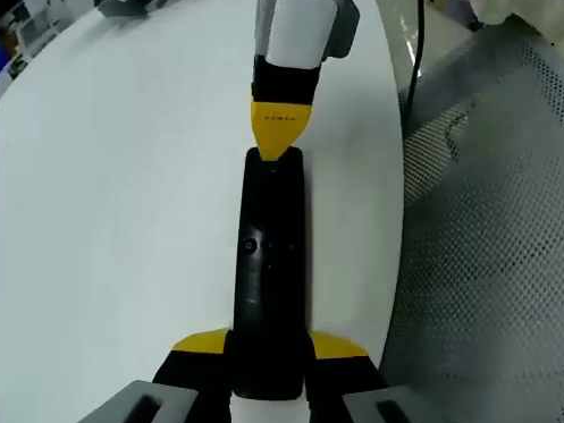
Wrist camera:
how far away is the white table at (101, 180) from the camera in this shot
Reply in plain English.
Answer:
From the viewpoint of this photo, the white table at (101, 180) is 15.8 cm away.
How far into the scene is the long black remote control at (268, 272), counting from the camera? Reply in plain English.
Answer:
The image puts the long black remote control at (268, 272) at a depth of 11.9 cm.
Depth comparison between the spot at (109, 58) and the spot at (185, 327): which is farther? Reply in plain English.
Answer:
Between the spot at (185, 327) and the spot at (109, 58), the one that lies farther from the camera is the spot at (109, 58).
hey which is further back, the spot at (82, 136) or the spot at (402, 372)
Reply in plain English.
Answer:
Of the pair the spot at (82, 136) and the spot at (402, 372), the one farther out is the spot at (82, 136).
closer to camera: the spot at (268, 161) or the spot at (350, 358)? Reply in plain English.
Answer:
Between the spot at (350, 358) and the spot at (268, 161), the nearer to the camera turns out to be the spot at (350, 358).
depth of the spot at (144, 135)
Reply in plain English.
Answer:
The estimated depth of the spot at (144, 135) from the camera is 17.5 cm.
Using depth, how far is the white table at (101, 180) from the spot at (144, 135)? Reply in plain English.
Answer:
The estimated distance from the spot at (144, 135) to the white table at (101, 180) is 5.4 cm.
